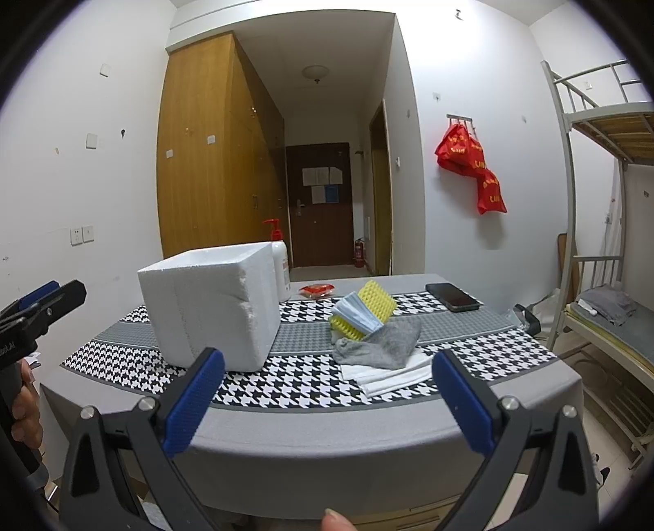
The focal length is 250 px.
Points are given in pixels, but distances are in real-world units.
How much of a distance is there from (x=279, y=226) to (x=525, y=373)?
336.1 cm

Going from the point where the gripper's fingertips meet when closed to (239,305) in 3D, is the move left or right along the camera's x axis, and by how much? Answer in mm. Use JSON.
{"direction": "left", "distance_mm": 112}

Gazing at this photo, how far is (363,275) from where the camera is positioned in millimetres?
3491

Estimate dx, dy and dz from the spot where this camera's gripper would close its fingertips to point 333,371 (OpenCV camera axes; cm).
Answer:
(0.7, 9.2, 20.2)

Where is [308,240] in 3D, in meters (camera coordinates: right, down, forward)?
(-0.318, -0.620, 4.117)

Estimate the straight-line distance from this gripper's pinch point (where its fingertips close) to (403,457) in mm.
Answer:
173

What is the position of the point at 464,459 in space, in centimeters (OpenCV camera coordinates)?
(15.4, 20.4, 19.4)

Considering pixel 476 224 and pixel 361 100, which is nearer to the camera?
pixel 476 224

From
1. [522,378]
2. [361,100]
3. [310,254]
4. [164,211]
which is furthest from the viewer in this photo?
[310,254]

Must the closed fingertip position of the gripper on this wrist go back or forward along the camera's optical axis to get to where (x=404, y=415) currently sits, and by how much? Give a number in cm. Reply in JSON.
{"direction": "forward", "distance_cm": 10.8}

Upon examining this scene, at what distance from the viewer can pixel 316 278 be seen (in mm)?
3491

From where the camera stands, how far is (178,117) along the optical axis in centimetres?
131.9

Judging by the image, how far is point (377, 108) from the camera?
2.133 metres

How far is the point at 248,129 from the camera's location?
1874 mm

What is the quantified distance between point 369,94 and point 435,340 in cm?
313.6

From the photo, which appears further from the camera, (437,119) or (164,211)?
(164,211)

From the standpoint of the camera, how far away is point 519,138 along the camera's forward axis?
4.056 ft

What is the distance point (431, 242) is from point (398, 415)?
1.405m

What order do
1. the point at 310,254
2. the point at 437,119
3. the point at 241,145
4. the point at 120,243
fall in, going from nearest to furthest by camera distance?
the point at 120,243, the point at 437,119, the point at 241,145, the point at 310,254

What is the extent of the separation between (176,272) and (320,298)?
0.381 m

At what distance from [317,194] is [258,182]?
5.832ft

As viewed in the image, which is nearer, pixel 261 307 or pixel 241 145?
pixel 261 307

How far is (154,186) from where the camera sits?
4.682 feet

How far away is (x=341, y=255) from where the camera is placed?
4.177 metres

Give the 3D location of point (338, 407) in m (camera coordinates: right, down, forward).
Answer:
(0.012, 0.148, 0.261)

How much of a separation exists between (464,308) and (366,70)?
2.831 m

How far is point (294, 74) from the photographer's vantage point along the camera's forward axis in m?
2.090
